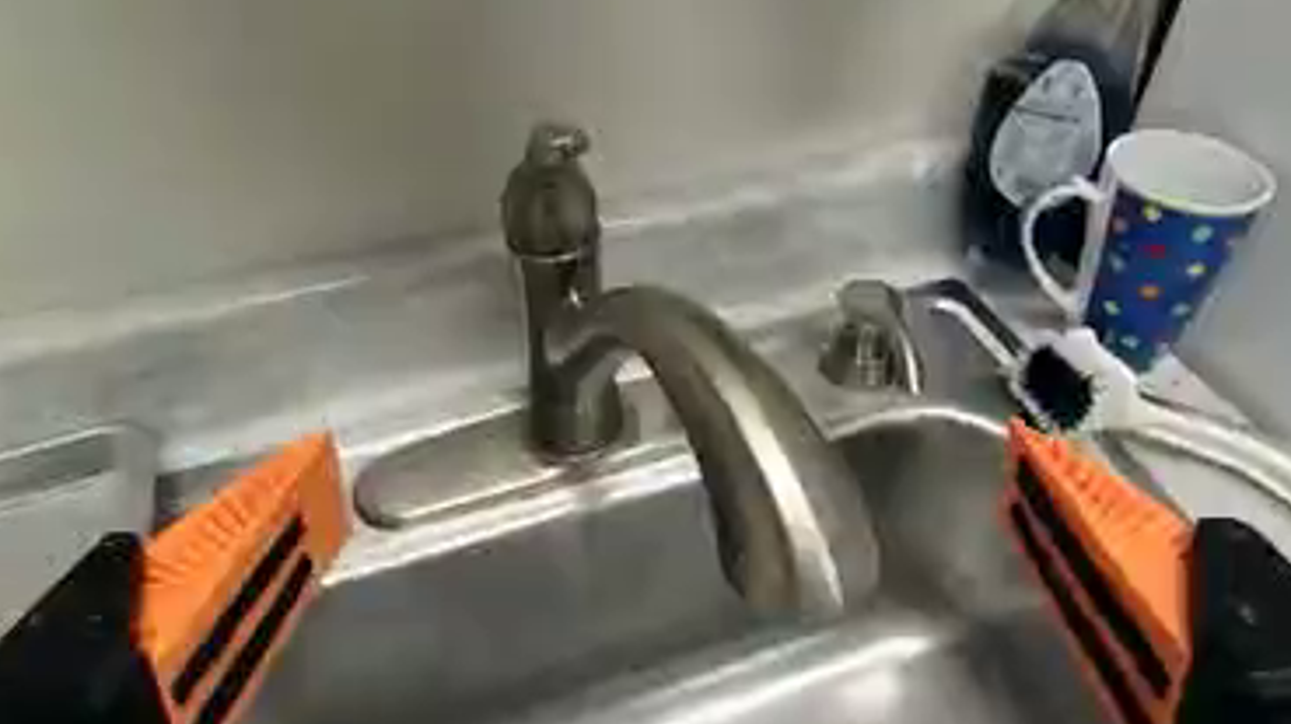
In this image, is the dotted blue mug narrower than 1.9 inches?
(A) Yes
(B) No
B
I want to know how far the dotted blue mug is from the camera.
(A) 18.3 inches
(B) 5.3 inches
(C) 9.8 inches
(D) 2.8 inches
A
Find the distance between the dotted blue mug @ (1173, 204) and the white-handled brush @ (1072, 379).
(A) 8.3 inches
(B) 2.5 inches
(C) 4.5 inches
C
How far is the white-handled brush from where the picture was taken?
(A) 72.9 inches
(B) 19.6 inches
(C) 37.8 inches
B
